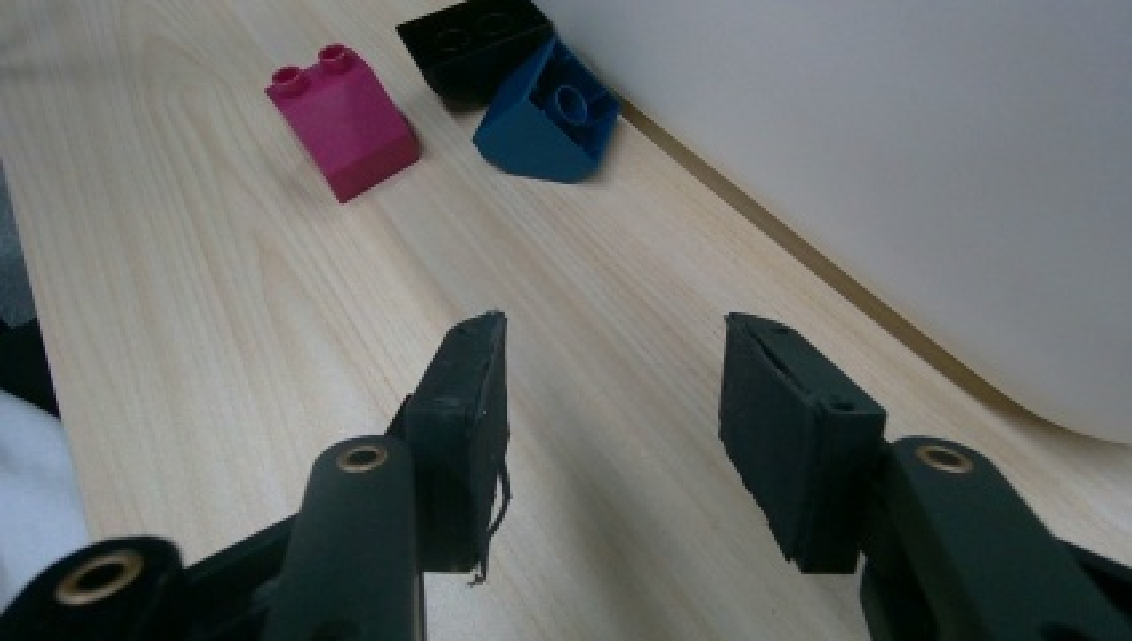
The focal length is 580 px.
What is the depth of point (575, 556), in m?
0.13
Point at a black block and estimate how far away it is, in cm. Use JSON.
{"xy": [476, 41], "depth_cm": 20.1}
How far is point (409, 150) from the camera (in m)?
0.20
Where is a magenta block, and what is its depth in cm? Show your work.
Location: (340, 118)
Edges: (306, 143), (383, 90)
Size in pixels = √((383 - 306)² + (143 - 90)²) = 93 px
Physical size ≈ 3.0 cm
Depth = focal length × physical size / size in pixels = 580 × 3.0 / 93 = 18.7 cm
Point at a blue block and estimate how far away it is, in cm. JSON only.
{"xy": [551, 118], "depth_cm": 18.0}
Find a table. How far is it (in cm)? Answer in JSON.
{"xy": [201, 292], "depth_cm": 17.9}
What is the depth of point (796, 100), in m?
0.13
